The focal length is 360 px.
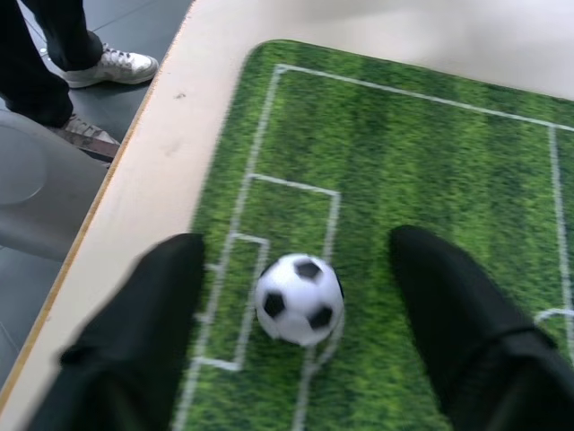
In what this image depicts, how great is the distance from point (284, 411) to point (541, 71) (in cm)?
17.2

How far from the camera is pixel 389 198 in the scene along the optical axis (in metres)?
0.123

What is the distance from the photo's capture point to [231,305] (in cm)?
10.3

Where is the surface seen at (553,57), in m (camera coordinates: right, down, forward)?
(0.122, -0.071, 0.157)

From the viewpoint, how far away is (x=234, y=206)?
11.7 cm

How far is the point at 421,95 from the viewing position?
5.54 inches

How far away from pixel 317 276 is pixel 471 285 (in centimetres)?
3.6

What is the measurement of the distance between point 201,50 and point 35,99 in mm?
833

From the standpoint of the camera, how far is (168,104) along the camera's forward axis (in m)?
0.133

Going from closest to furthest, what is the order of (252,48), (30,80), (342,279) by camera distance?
(342,279) → (252,48) → (30,80)

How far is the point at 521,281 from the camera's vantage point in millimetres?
116

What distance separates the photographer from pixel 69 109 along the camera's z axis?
0.831 m

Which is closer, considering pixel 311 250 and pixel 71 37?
pixel 311 250

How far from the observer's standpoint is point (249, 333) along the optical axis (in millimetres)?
100

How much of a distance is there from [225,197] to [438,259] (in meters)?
0.069

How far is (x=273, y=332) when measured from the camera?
0.300 feet

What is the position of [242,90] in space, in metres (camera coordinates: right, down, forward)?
(-0.015, -0.048, 0.135)

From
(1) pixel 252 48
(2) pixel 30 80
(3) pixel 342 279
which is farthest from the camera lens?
(2) pixel 30 80

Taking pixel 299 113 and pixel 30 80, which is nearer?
pixel 299 113

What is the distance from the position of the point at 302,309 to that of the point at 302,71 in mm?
97

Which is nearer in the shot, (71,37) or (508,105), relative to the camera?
(508,105)

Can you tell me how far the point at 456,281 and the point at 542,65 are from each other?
0.462 ft

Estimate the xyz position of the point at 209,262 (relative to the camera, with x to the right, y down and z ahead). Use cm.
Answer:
(-2.2, 1.5, 10.8)
